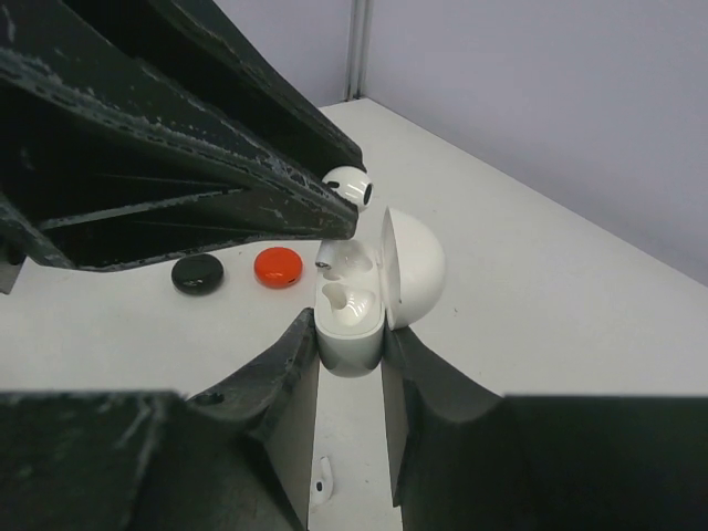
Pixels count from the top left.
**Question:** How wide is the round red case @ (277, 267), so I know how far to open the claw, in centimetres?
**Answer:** It measures about 4.9 centimetres.

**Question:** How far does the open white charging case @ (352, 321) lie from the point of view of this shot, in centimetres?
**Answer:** It's 12.0 centimetres away.

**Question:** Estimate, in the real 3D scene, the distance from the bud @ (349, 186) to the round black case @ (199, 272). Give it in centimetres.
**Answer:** 32.2 centimetres or so.

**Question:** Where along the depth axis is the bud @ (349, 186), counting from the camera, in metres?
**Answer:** 0.126 metres from the camera.

